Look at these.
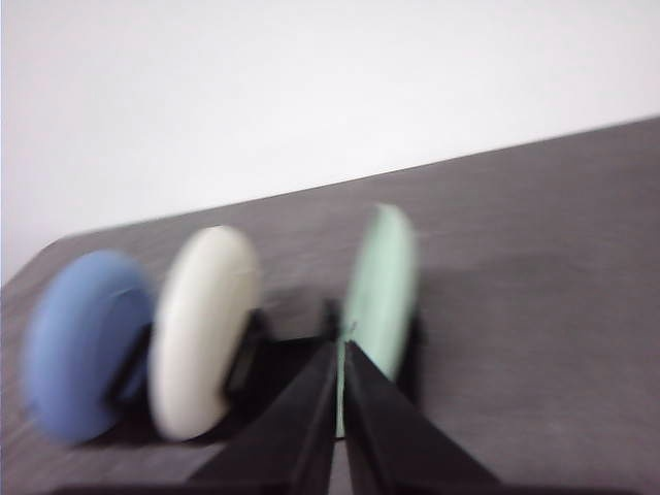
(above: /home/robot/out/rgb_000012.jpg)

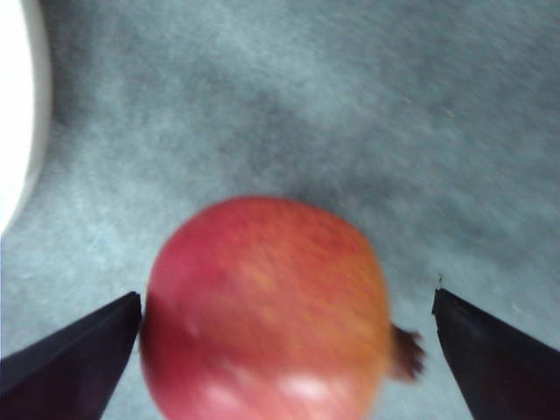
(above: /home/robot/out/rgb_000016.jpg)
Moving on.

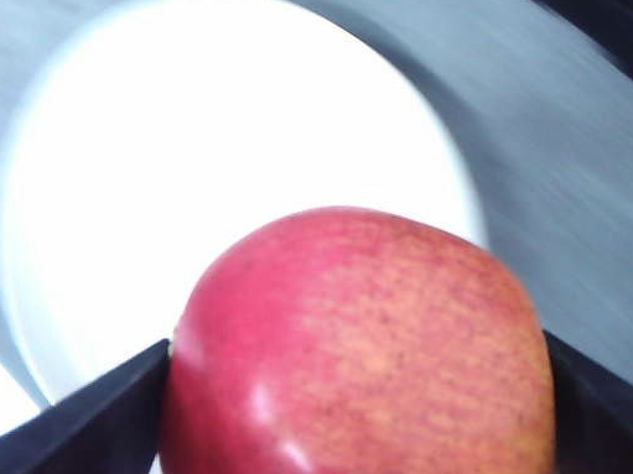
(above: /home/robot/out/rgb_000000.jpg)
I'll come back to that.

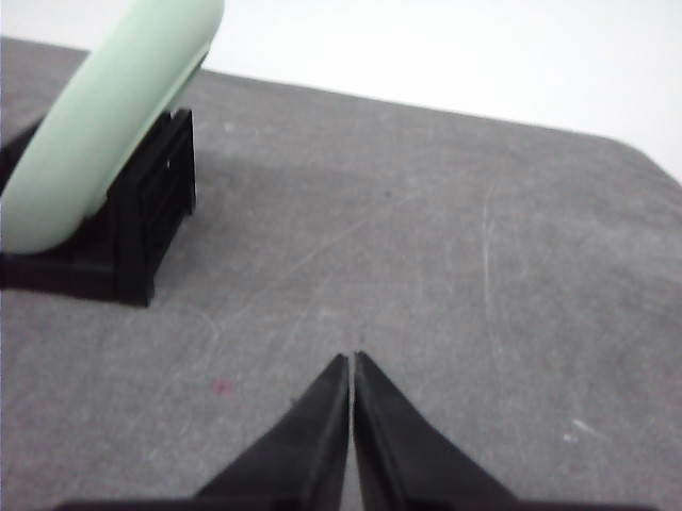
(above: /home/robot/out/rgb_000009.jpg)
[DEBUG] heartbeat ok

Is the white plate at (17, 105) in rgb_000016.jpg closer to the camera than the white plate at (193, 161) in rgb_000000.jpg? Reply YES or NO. YES
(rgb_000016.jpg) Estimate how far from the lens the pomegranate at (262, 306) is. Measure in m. 0.097m
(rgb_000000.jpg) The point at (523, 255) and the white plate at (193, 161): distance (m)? 0.142m
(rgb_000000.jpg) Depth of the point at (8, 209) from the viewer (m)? 0.243m
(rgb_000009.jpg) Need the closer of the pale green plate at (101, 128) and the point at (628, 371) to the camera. the pale green plate at (101, 128)
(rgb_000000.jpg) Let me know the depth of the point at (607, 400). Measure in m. 0.083m
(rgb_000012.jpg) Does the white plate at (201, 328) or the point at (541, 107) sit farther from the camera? the point at (541, 107)
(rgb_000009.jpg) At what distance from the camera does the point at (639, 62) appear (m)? 0.636m
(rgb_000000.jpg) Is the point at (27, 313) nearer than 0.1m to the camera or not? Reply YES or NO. NO
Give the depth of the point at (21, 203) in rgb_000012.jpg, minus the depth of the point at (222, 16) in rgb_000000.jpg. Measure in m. 0.770m
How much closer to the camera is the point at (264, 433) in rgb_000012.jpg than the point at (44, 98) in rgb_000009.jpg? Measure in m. 0.425m
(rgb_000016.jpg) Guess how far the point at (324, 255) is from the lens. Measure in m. 0.106m
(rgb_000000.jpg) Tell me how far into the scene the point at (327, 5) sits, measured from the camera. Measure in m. 0.226m
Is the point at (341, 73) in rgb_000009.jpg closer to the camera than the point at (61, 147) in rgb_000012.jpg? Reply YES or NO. YES
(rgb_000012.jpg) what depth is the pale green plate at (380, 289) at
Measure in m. 0.310m
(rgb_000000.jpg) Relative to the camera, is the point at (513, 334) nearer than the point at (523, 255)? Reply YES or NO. YES
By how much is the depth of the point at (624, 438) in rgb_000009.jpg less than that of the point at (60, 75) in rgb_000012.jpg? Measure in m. 0.524m
